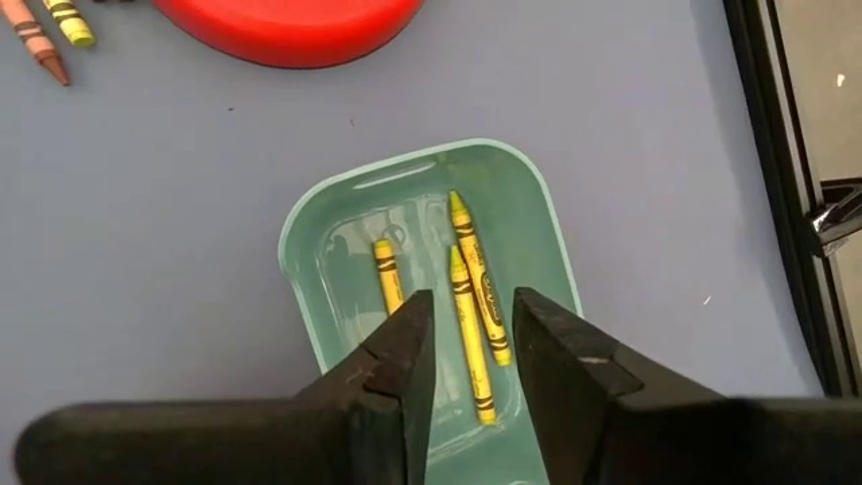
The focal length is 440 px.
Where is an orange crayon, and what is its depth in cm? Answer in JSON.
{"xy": [28, 28], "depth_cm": 16.8}
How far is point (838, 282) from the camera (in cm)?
27.5
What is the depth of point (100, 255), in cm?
17.9
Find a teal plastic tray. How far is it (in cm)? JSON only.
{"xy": [381, 201], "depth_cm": 20.6}
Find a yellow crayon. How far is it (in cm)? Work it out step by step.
Pixel: (462, 288)
Opposite edges: (453, 245), (488, 424)
Apparent span = √((488 − 453)² + (424 − 245)²) = 182 px
Physical span ≈ 9.0 cm
Depth = focal length × physical span / apparent span = 440 × 9.0 / 182 = 21.8 cm
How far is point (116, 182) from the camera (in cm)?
18.1
